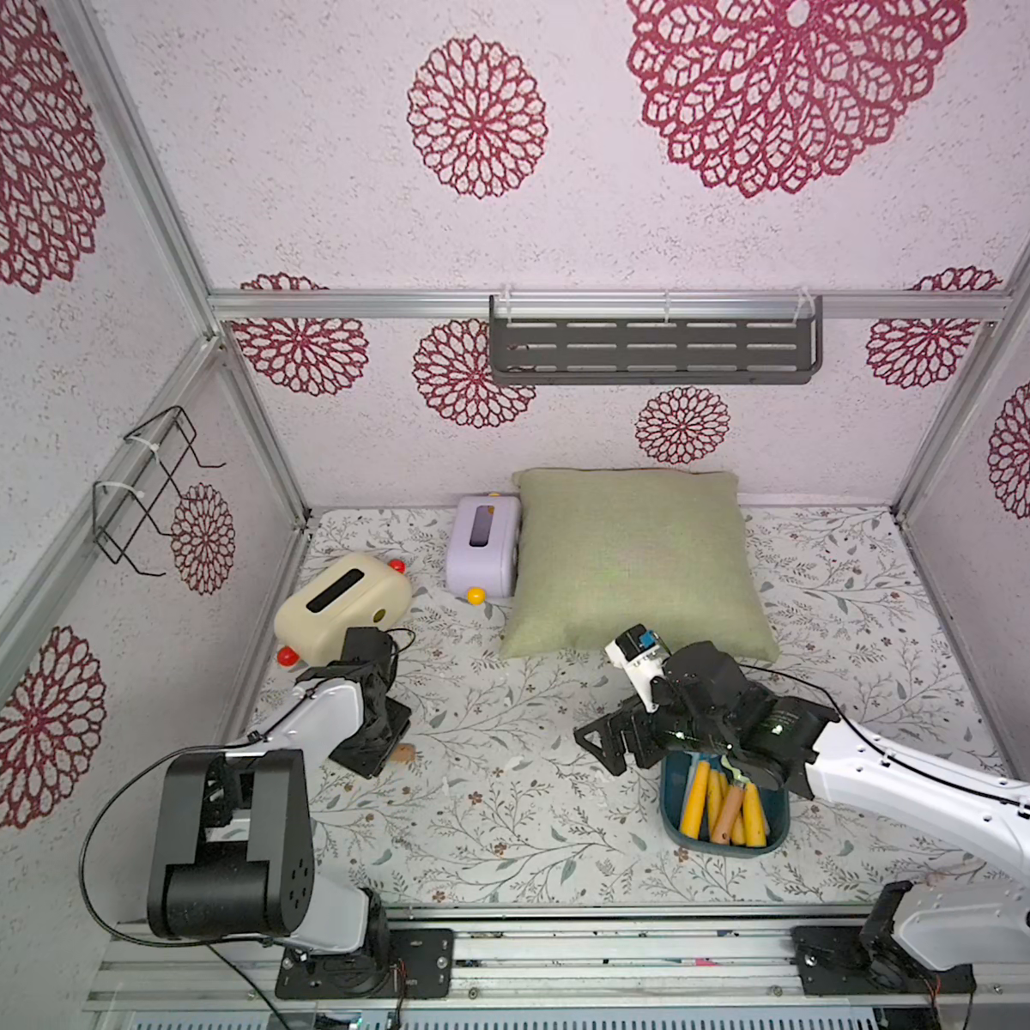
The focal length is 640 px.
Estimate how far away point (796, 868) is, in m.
0.829
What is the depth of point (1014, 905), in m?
0.514
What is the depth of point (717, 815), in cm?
83.1
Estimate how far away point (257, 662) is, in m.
1.073
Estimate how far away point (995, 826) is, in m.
0.456
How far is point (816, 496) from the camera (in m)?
1.275
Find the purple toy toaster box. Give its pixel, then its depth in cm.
(486, 536), 106.7 cm
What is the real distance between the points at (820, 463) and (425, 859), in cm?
96.9
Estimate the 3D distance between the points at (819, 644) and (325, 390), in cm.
92.7
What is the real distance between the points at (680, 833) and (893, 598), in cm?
58.9
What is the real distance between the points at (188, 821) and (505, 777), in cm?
50.4
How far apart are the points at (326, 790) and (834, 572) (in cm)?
90.7
